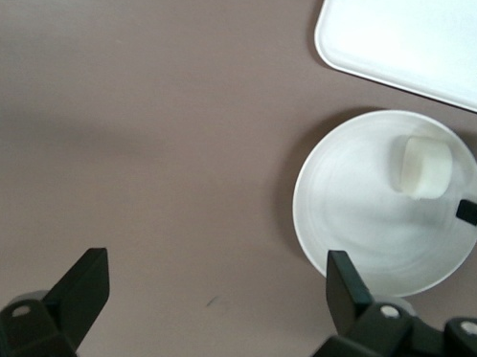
If the arm reached for the image centre instead of the plate @ [362, 205], which way would it need to shift to reach the plate @ [362, 205], right or left? Answer: right
Would you agree or disagree that, from the camera's view, the bun is not on the gripper's right? Answer: disagree
Where would you grab the bun, its left or right side, to pull it out toward the nearest side edge of the image? Answer: right
